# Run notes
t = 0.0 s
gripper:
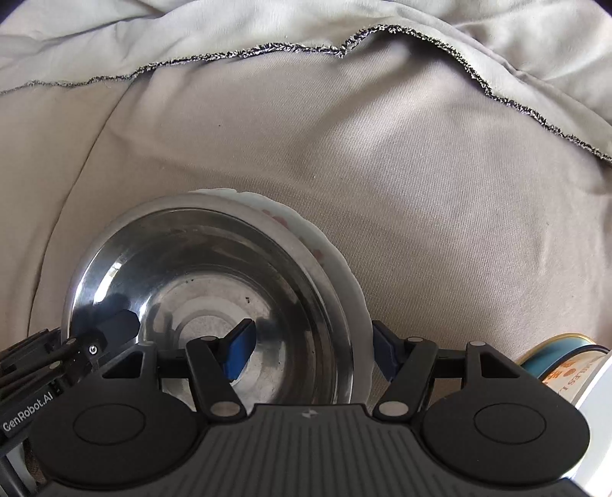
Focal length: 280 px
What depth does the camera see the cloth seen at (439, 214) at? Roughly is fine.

19 cm

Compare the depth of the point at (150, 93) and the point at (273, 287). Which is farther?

The point at (150, 93)

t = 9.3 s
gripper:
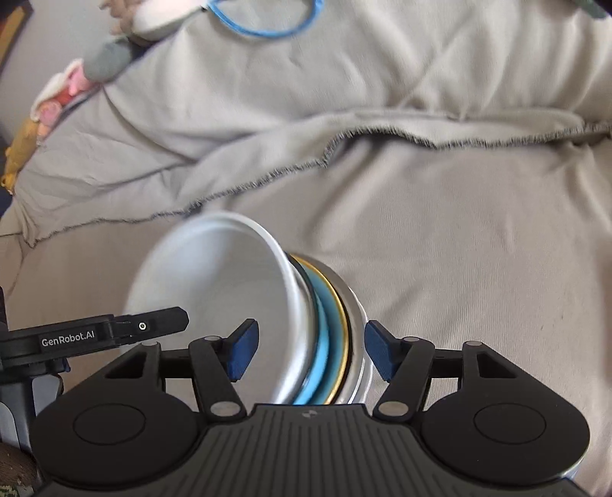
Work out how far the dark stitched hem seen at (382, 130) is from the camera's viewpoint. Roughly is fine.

34 cm

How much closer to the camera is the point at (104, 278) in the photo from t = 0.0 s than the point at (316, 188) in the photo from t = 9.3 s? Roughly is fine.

24 cm

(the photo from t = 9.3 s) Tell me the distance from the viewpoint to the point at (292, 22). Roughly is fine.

31 cm

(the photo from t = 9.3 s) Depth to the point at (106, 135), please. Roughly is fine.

50 cm

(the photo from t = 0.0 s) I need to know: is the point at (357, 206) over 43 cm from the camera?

No

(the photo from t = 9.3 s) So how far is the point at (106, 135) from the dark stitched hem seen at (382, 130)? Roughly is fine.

62 cm

